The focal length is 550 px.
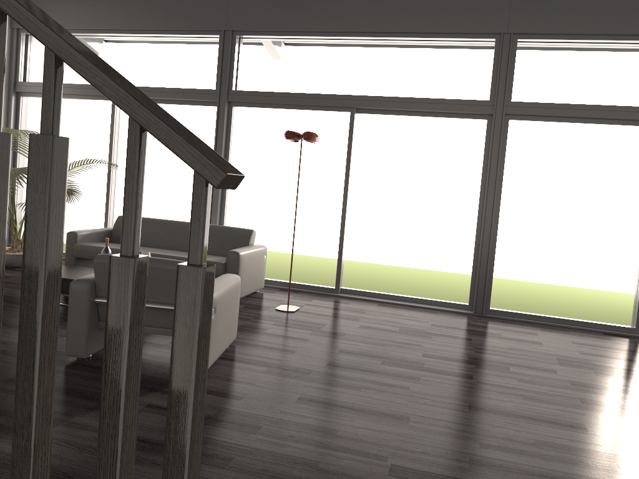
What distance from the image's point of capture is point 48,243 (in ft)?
2.88

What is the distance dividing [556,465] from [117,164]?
6416 mm

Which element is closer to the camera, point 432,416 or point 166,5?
point 432,416

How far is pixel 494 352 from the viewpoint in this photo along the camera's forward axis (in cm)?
465

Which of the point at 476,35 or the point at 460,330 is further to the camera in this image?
the point at 476,35

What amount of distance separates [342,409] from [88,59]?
9.01 ft

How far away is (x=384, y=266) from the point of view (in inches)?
373

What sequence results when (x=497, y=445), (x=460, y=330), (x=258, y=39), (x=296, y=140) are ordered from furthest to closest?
1. (x=258, y=39)
2. (x=296, y=140)
3. (x=460, y=330)
4. (x=497, y=445)

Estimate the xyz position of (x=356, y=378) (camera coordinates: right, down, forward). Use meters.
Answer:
(0.25, 1.08, 3.72)

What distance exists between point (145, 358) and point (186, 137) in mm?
3302

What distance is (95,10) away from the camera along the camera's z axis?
720cm

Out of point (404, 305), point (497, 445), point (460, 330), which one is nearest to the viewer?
point (497, 445)

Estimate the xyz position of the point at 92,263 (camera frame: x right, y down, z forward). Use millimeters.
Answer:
(-2643, 528, 6427)

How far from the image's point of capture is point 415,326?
534 cm

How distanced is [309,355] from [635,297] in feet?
12.6

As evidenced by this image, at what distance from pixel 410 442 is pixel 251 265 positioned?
3423 millimetres

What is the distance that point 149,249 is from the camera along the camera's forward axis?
19.9 feet

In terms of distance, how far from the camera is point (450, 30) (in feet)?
19.9

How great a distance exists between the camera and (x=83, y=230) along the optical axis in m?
6.31

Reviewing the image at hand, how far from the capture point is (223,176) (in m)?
0.77

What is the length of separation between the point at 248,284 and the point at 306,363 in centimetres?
214

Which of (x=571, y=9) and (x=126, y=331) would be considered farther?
(x=571, y=9)

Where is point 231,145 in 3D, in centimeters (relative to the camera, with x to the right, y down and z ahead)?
(-110, -91, 691)
